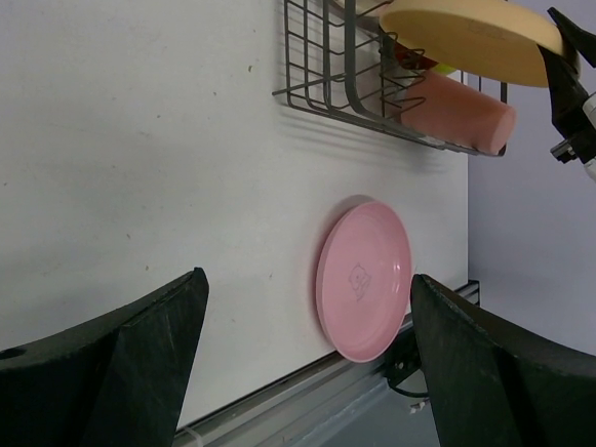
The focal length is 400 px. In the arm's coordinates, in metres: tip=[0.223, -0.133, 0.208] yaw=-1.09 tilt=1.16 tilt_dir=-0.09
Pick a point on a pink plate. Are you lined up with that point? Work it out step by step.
Pink plate: at (364, 266)
Where the gripper would land if lowered straight down: (92, 256)
Gap right in the picture ≈ 0.331 m
Gap up in the picture ≈ -0.026 m
Picture right, in the arm's axes = (cos(yaw), sin(yaw)) = (cos(-1.09), sin(-1.09)) = (0.462, -0.887)
Picture up, in the arm's axes = (-sin(yaw), cos(yaw)) = (0.887, 0.462)
Move = gap right × picture right + gap up × picture up = 0.331 × (0.462, -0.887) + (-0.026) × (0.887, 0.462) = (0.130, -0.306) m
Target = tip + move = (0.223, -0.133) + (0.130, -0.306) = (0.353, -0.439) m
Distance to move = √(0.130² + (-0.306)²) = 0.332 m
Lined up (within 0.02 m)? 0.332 ≥ 0.02, so no
